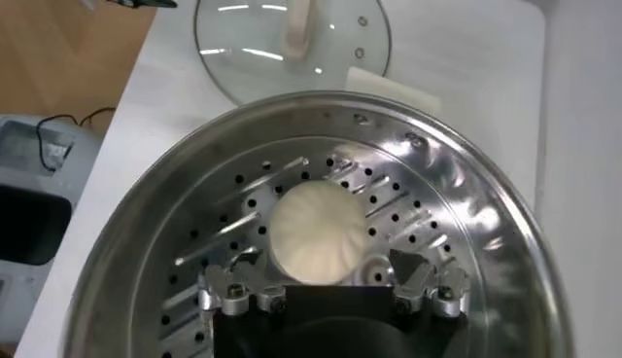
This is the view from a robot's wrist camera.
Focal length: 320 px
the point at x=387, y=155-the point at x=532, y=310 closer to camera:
The point at x=532, y=310
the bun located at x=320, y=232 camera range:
21.6 centimetres
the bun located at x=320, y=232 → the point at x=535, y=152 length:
44.4 centimetres
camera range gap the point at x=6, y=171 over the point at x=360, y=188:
49.7 centimetres
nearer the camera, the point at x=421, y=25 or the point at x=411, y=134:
The point at x=411, y=134
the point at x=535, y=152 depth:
49.0 centimetres
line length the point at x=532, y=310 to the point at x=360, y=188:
14.8 centimetres
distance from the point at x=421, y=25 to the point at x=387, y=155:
33.2 centimetres
